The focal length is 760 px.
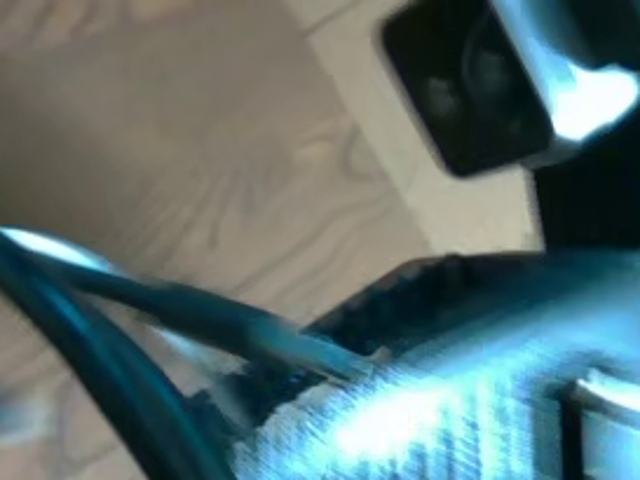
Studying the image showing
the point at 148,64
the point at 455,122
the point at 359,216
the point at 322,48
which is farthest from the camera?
the point at 322,48

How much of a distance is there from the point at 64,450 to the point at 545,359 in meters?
0.337

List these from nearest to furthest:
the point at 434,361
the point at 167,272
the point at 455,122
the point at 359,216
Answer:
the point at 434,361 → the point at 455,122 → the point at 167,272 → the point at 359,216

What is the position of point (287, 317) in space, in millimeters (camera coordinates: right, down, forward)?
(-27, 62, 608)

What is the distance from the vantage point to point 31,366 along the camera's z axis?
1.301 feet

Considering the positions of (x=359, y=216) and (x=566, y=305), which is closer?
(x=566, y=305)

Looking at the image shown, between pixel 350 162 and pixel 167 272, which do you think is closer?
pixel 167 272

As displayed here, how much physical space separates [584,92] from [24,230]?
0.360m

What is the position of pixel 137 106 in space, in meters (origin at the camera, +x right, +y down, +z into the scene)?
(-0.136, -0.099, 0.560)

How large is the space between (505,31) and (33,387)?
33.3cm

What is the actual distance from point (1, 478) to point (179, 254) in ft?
0.699

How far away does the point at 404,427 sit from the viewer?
0.113 m

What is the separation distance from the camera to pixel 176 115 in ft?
1.956

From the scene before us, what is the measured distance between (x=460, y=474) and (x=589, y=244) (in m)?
0.071

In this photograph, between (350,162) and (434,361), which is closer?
(434,361)

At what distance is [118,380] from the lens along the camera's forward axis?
3.01 inches

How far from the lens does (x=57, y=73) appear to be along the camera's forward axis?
1.651 feet

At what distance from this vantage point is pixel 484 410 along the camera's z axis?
0.375ft

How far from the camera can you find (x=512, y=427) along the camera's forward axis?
0.115 metres

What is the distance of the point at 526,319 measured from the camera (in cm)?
12.0

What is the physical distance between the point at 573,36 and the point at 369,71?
2.355 ft

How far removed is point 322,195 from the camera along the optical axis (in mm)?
735

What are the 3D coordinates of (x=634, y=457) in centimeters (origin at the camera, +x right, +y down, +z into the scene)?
(4.7, 3.3, 11.6)
